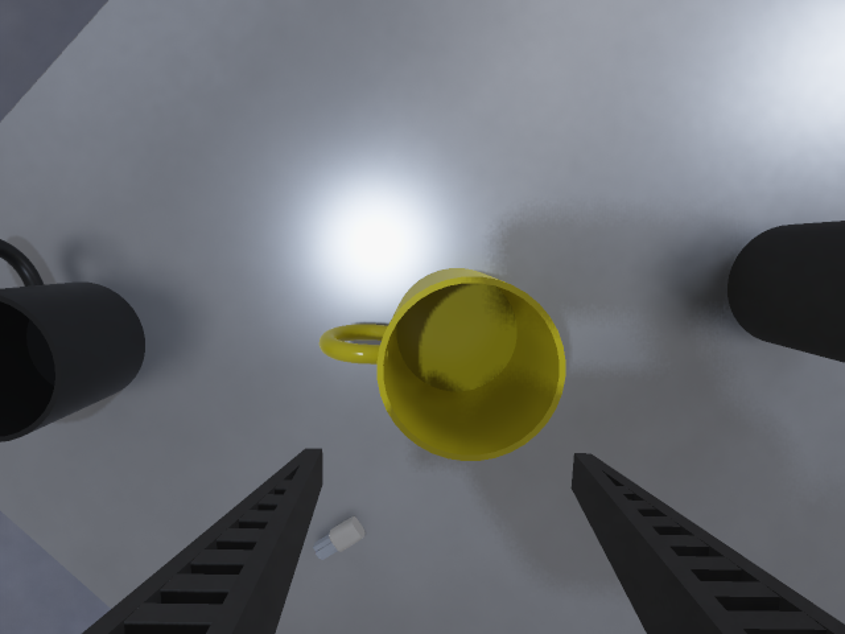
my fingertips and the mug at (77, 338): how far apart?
25.5cm.
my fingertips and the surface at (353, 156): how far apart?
25.4cm.
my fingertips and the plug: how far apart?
26.0cm.
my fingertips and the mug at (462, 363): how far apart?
21.6cm.
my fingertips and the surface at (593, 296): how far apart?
24.5cm.
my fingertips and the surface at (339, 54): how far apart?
29.1cm.
